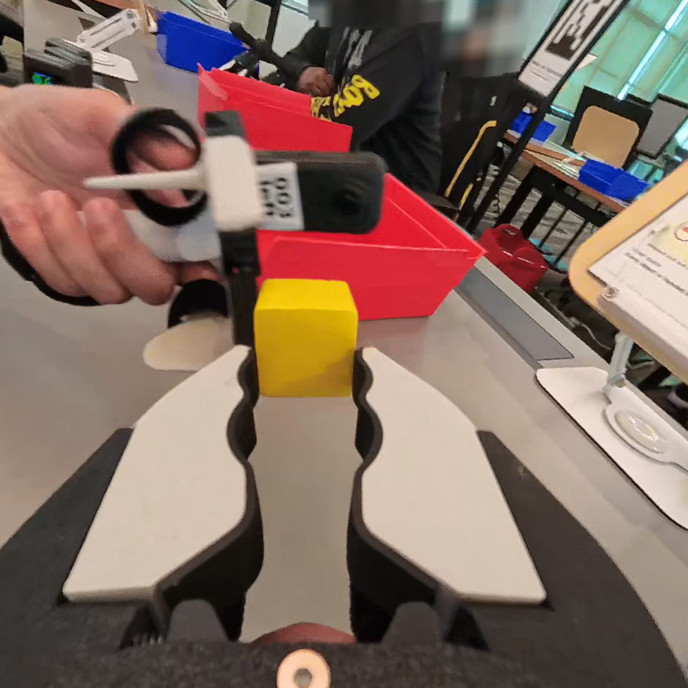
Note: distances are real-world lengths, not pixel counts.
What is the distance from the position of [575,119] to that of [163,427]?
3205mm

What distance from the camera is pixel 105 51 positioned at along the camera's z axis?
116.7 cm

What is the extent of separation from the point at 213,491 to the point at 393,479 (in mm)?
34

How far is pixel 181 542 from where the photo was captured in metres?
0.064

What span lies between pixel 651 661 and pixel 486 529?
25 millimetres

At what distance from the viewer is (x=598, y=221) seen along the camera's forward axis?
245.1cm

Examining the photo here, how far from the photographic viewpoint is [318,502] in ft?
0.959

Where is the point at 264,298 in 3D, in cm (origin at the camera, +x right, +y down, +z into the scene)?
(-2.4, -1.2, 12.3)

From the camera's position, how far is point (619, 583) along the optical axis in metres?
0.064

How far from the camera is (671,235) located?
467 mm

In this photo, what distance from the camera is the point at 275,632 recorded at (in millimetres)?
212

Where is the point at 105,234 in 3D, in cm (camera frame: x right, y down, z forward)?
(-11.1, -4.9, 19.1)

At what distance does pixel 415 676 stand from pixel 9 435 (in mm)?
296

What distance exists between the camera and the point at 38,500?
8.71 inches

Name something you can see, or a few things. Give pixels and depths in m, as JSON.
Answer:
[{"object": "grey table", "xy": [66, 388], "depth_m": 0.286}, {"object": "yellow cube", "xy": [304, 339], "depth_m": 0.123}, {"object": "red bin", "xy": [378, 262], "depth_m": 0.438}, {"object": "white stand", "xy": [670, 449], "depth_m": 0.518}, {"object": "person", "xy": [378, 109], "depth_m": 1.165}]
